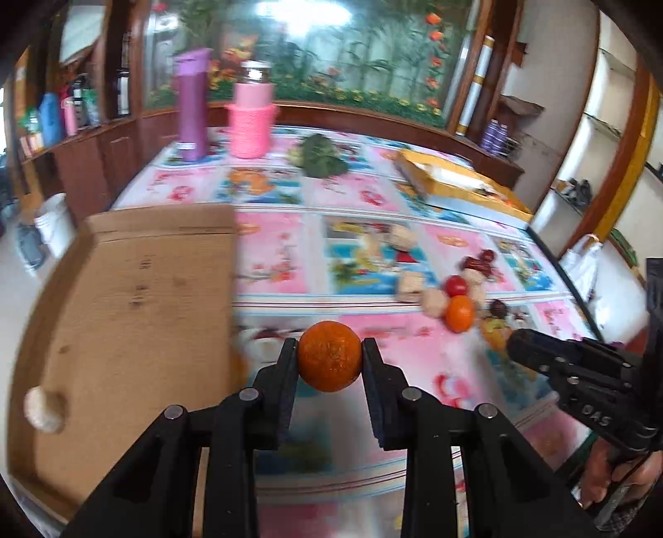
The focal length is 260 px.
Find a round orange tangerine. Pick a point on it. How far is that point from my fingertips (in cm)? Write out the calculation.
Where the fingertips would meet: at (329, 344), depth: about 13.1 cm
Round orange tangerine: at (330, 348), depth: about 10.4 cm
Forward = object depth - fingertip depth = 10.4 - 13.1 = -2.7 cm
Right of the fingertips: about 0.0 cm
Down from the fingertips: about -0.6 cm
Straight-line distance = sqrt(forward^2 + right^2 + down^2) = sqrt((-2.7)^2 + 0.0^2 + (-0.6)^2) = 2.8 cm
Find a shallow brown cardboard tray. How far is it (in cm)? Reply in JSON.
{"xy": [127, 333], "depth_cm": 15.8}
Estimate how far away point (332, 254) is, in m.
0.271
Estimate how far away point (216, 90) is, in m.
0.922
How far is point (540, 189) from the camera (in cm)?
114.3
